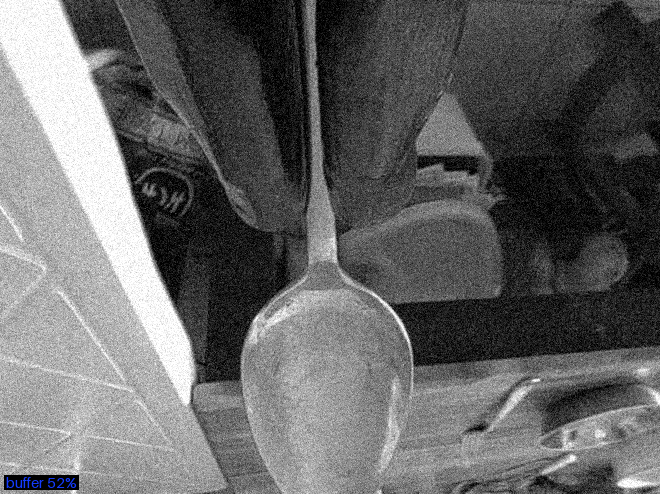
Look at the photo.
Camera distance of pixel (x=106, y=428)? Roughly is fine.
43 cm.

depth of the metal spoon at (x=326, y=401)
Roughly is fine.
12 cm.

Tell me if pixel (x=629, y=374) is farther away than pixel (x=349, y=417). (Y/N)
Y.

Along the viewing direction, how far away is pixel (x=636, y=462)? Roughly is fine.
53 cm.

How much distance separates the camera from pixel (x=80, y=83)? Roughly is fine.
19 cm.

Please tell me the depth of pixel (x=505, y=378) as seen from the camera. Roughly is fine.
43 cm.

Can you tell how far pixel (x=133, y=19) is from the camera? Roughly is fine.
6 cm.

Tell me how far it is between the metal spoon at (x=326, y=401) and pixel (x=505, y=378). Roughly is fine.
35 cm.

